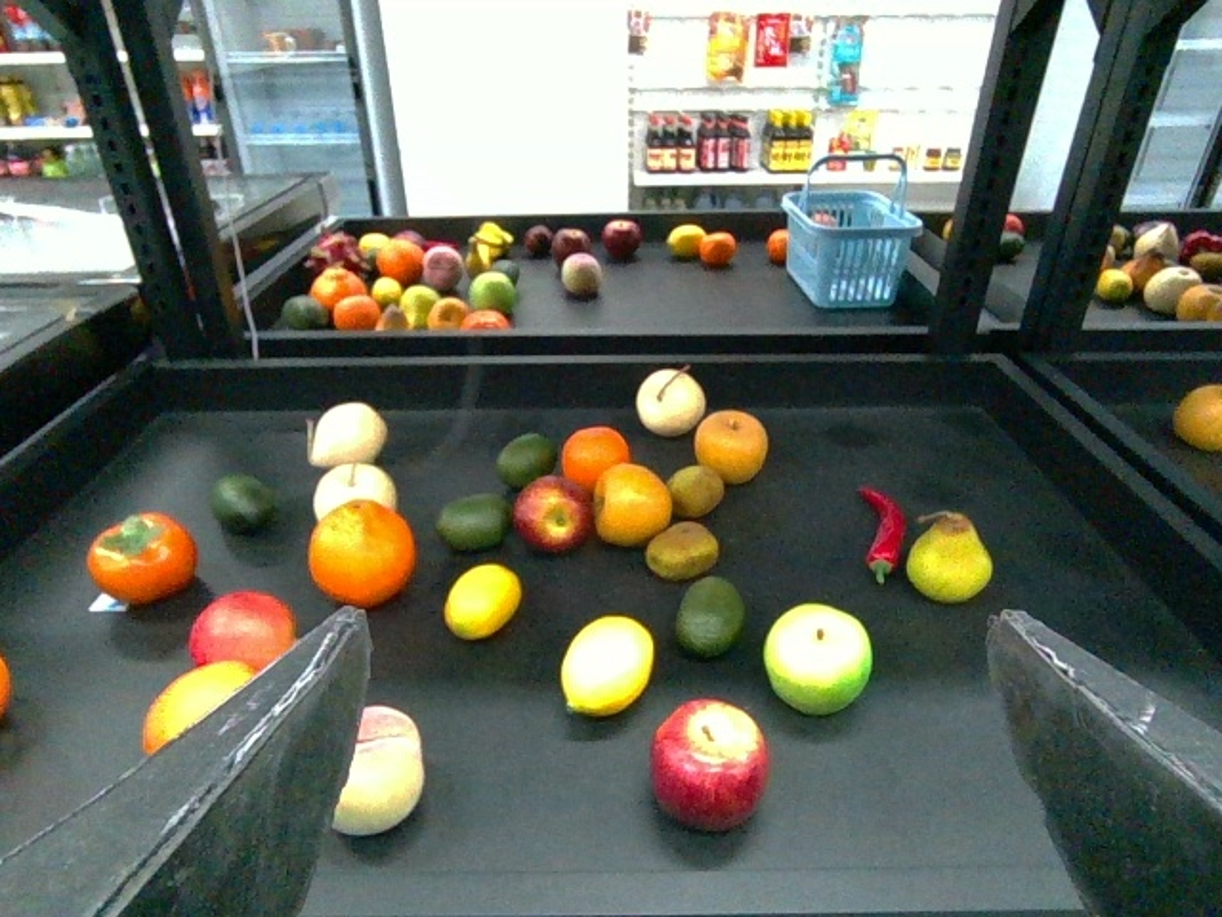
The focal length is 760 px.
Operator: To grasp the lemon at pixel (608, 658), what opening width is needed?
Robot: approximately 7.0 cm
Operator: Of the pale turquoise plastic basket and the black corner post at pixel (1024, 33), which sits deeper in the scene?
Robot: the pale turquoise plastic basket
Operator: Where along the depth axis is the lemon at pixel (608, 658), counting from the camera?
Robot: approximately 58.4 cm
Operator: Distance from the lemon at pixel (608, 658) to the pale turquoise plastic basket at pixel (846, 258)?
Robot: approximately 109.5 cm
